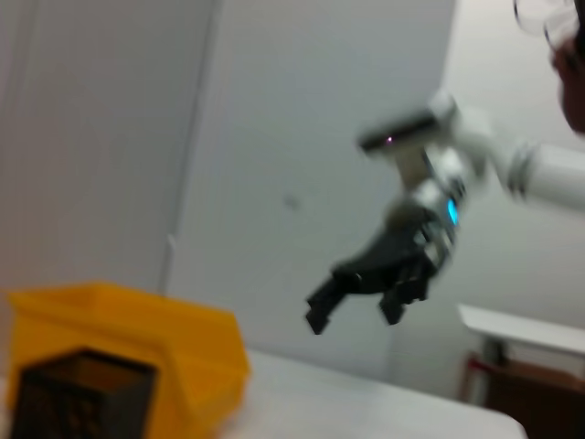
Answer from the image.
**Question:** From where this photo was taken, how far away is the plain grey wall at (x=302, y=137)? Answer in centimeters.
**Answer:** approx. 92.4 centimeters

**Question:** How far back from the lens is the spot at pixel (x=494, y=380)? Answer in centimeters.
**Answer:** approx. 229.4 centimeters

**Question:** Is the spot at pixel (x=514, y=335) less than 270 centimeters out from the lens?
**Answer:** yes

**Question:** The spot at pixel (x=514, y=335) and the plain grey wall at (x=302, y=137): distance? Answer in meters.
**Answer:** approx. 1.324 meters

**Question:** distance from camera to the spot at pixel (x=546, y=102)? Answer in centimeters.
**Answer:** approx. 257.8 centimeters

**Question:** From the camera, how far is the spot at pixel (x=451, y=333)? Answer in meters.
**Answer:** approx. 2.667 meters

